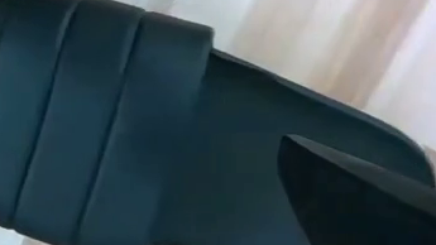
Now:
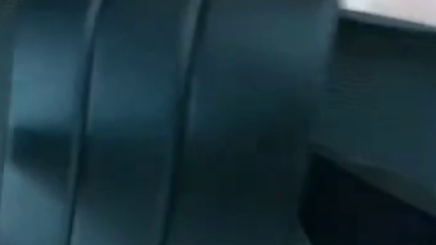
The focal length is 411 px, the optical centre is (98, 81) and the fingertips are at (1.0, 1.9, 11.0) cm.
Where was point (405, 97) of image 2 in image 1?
[239, 111]
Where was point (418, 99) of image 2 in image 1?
[246, 112]
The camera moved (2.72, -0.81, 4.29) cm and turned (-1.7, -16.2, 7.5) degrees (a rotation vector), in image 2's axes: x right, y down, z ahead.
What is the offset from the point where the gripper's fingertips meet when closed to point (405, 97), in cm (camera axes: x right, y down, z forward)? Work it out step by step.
Same point in image 1: (239, 111)
Lens distortion: small
With the camera's turn undone = (239, 111) rotated by (1.7, 16.2, -7.5) degrees = (389, 72)
Parallax in y = 72 - 97 = -25 px
Pixels from centre = 72 - 81 = -9 px
Depth = (focal length * move down - pixels from centre * move ahead) / parallax = (411 * (-0.81) - (-9) * 4.29) / (-25) = (-332.91 - (-38.61)) / (-25) = -294.3 / (-25) = 11.8 cm
Right of the camera = (x - centre x) * depth / focal length = (405 - 98) * 11.8 / 411 = 8.8 cm
Down from the camera = (y - centre y) * depth / focal length = (97 - 81) * 11.8 / 411 = 0.5 cm
From the fingertips = (right, down, depth) - fingertips = (8.8, 0.5, 11.8) - (1.0, 1.9, 11.0) = (7.8, -1.4, 0.8) cm
Between the fingers? no
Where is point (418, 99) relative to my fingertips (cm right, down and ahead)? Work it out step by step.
Same point in image 1: (246, 112)
Lens distortion: small
With the camera's turn undone = (246, 112) rotated by (1.7, 16.2, -7.5) degrees = (399, 73)
Parallax in y = 73 - 99 = -26 px
Pixels from centre = 73 - 81 = -8 px
Depth = (focal length * move down - pixels from centre * move ahead) / parallax = (411 * (-0.81) - (-8) * 4.29) / (-26) = (-332.91 - (-34.32)) / (-26) = -298.59 / (-26) = 11.5 cm
Right of the camera = (x - centre x) * depth / focal length = (418 - 98) * 11.5 / 411 = 9.0 cm
Down from the camera = (y - centre y) * depth / focal length = (99 - 81) * 11.5 / 411 = 0.5 cm
From the fingertips = (right, down, depth) - fingertips = (9.0, 0.5, 11.5) - (1.0, 1.9, 11.0) = (8.0, -1.4, 0.5) cm
Between the fingers? no
